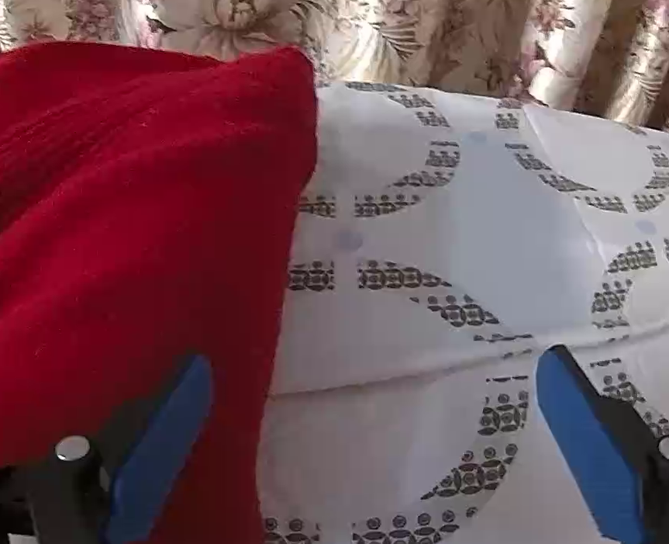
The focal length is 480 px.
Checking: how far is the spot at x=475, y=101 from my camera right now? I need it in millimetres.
377 millimetres.

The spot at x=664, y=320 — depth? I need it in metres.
0.235 metres.

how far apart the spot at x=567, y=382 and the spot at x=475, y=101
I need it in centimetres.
33.2 centimetres.

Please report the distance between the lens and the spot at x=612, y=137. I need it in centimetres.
35.7 centimetres.

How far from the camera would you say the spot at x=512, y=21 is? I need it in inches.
20.6 inches.

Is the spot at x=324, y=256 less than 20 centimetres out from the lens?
No.

